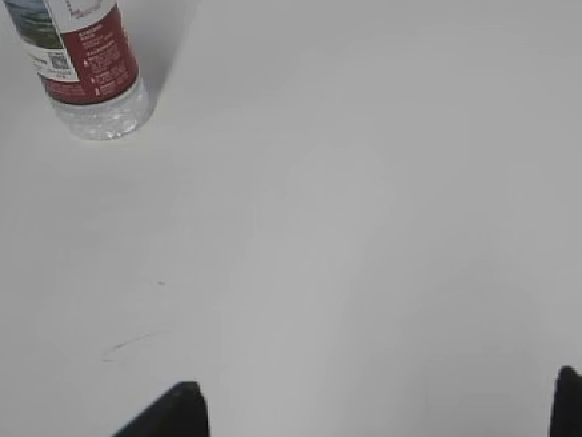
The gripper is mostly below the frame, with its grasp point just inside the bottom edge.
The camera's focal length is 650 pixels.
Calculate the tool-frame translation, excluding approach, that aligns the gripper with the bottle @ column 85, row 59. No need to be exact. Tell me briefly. Shift 18 centimetres to the left and 3 centimetres up.
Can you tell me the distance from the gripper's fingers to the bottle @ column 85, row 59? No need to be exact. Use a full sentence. The bottle @ column 85, row 59 sits 38 centimetres from the gripper's fingertips.
